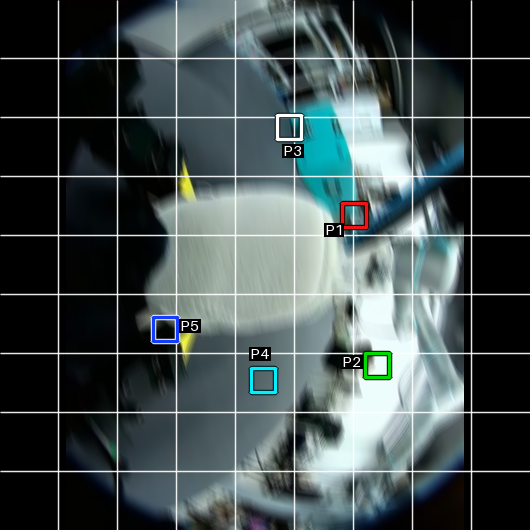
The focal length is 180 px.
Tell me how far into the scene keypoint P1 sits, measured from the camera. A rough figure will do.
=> ~2570 mm
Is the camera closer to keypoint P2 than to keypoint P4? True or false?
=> false
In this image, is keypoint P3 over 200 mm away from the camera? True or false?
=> true
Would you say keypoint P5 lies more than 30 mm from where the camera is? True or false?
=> true
